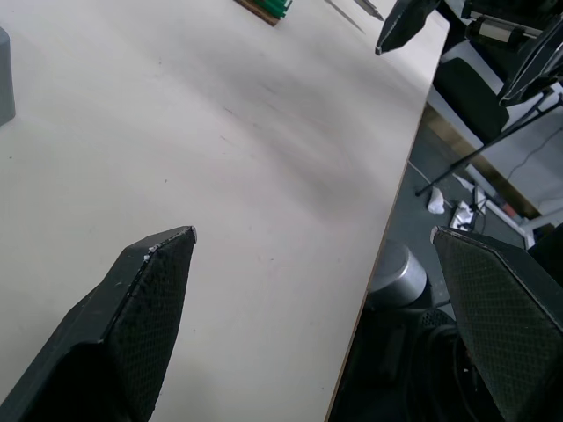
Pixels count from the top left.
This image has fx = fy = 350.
**Question:** How far is pixel (518,42) from where the picture was taken?
**Answer:** Roughly 7.7 inches.

**Question:** Is pixel (258,286) more than 3.8 inches from where the picture was taken? Return a boolean.
**Answer:** True

**Question:** how far away is pixel (266,197) from the camera in this shot
**Answer:** 7.5 inches or so.

**Question:** What's the distance to pixel (69,126) from the camera position?
**Answer:** About 5.9 inches.

**Question:** Pixel (298,378) is how far from the camera?
**Answer:** Roughly 5.8 inches.

